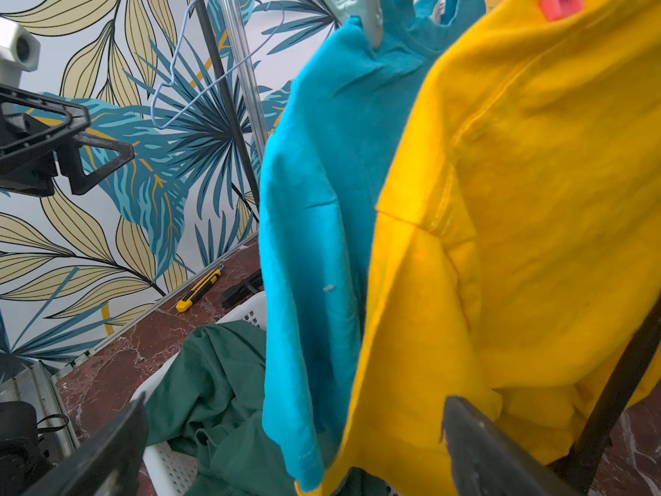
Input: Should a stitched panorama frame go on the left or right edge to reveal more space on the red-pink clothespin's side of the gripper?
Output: Right
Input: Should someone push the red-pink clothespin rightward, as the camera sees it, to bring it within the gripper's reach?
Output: No
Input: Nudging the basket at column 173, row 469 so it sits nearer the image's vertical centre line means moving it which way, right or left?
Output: Right
